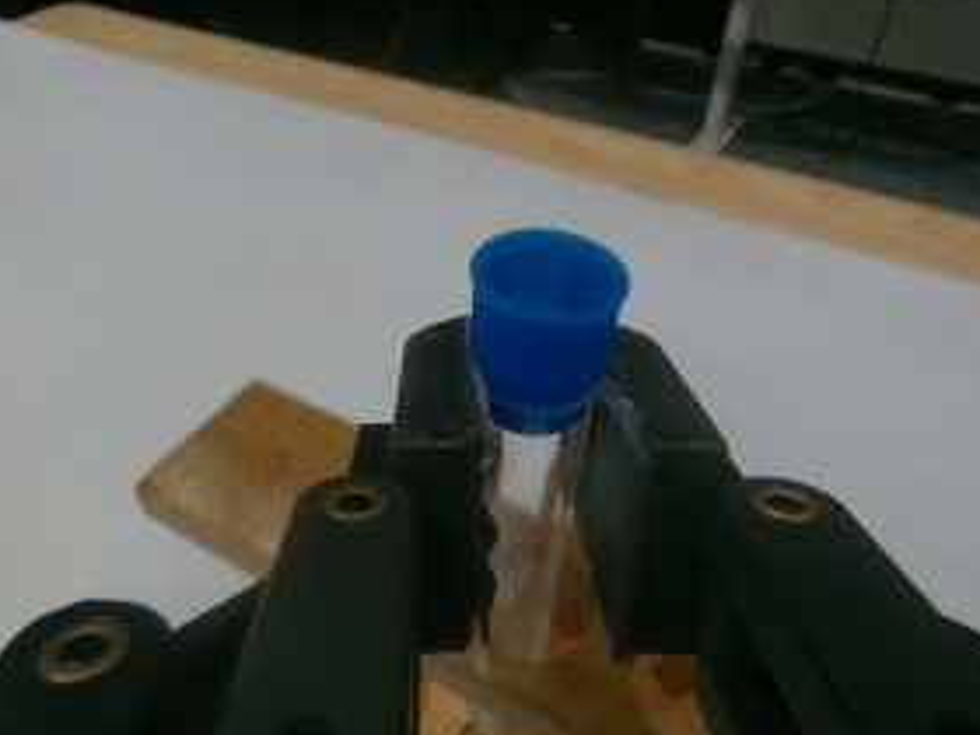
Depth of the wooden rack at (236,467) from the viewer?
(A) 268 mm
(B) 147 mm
B

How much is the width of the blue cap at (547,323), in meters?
0.013 m.

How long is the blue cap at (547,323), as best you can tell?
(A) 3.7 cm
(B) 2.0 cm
B

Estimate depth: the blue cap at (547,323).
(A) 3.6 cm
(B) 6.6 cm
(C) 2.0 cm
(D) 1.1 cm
B

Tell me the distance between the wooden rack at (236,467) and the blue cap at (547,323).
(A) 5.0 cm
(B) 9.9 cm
B

